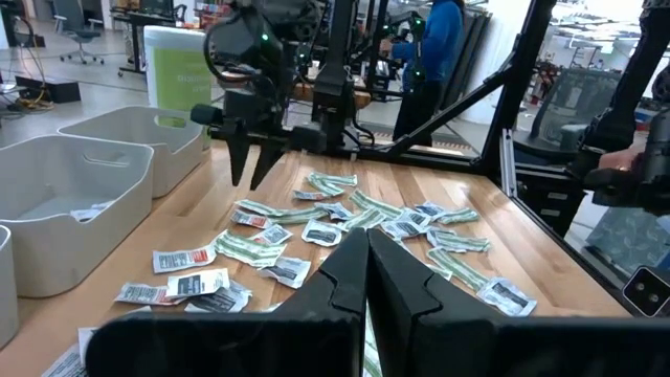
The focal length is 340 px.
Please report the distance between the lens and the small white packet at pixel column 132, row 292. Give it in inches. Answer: 12.1 inches
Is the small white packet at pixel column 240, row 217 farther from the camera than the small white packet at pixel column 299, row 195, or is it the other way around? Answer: the small white packet at pixel column 299, row 195
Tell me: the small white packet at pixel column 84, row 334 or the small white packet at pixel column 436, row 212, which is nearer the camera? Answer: the small white packet at pixel column 84, row 334
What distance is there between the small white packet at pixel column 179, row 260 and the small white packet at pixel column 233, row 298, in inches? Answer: 3.5 inches
